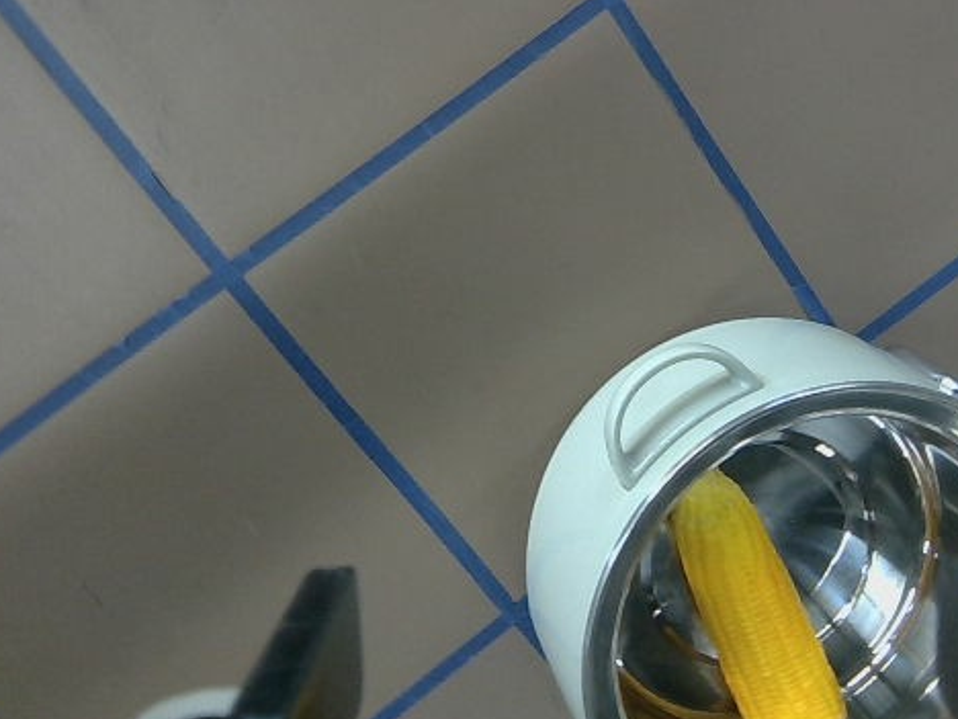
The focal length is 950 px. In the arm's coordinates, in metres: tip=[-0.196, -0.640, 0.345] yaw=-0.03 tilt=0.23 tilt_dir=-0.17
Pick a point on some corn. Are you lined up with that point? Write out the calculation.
Corn: pixel (776, 670)
Where the gripper would land: (443, 269)
Offset right in the picture ≈ 0.148 m
Offset up in the picture ≈ -0.192 m
Picture right, in the arm's axes = (cos(yaw), sin(yaw)) = (cos(-0.03), sin(-0.03)) = (1.000, -0.030)
Picture up, in the arm's axes = (-sin(yaw), cos(yaw)) = (0.030, 1.000)
Move = offset right * picture right + offset up * picture up = 0.148 * (1.000, -0.030) + (-0.192) * (0.030, 1.000) = (0.142, -0.196) m
Goal = tip + move = (-0.196, -0.640) + (0.142, -0.196) = (-0.054, -0.836) m
Distance to move = sqrt(0.142^2 + (-0.196)^2) = 0.242 m
Lined up (within 0.02 m)? 0.242 >= 0.02, so no
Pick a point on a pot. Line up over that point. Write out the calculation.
Pot: pixel (877, 468)
Where the gripper would land: (443, 269)
Offset right in the picture ≈ 0.220 m
Offset up in the picture ≈ -0.108 m
Picture right, in the arm's axes = (cos(yaw), sin(yaw)) = (cos(-0.03), sin(-0.03)) = (1.000, -0.030)
Picture up, in the arm's axes = (-sin(yaw), cos(yaw)) = (0.030, 1.000)
Move = offset right * picture right + offset up * picture up = 0.220 * (1.000, -0.030) + (-0.108) * (0.030, 1.000) = (0.217, -0.115) m
Goal = tip + move = (-0.196, -0.640) + (0.217, -0.115) = (0.021, -0.755) m
Distance to move = sqrt(0.217^2 + (-0.115)^2) = 0.246 m
Lined up already (within 0.02 m)? 0.246 >= 0.02, so no
